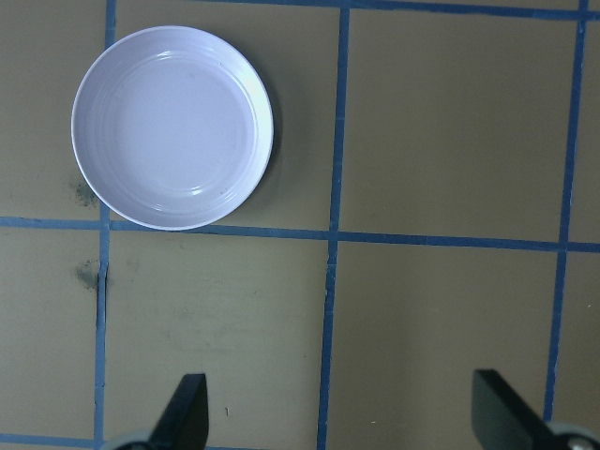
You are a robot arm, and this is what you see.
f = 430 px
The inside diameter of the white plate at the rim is 18.9 cm.
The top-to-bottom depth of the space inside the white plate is 2.2 cm.
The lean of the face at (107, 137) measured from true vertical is 69°.
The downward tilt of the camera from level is 87°.
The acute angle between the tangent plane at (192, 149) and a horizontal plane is 0°.
